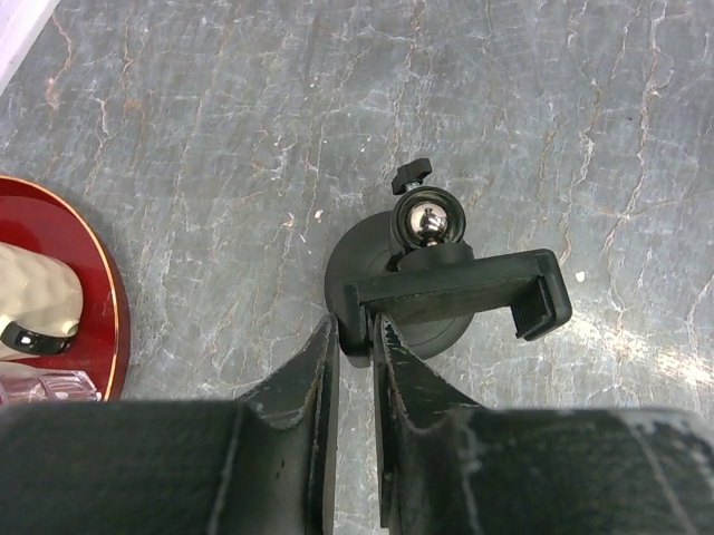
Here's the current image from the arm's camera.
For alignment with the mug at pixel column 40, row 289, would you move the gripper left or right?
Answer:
Left
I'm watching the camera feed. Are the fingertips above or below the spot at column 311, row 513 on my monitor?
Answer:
Above
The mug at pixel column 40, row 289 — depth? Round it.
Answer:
Approximately 32 centimetres
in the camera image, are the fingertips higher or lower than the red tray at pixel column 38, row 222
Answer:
Lower
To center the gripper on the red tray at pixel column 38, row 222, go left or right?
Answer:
Left
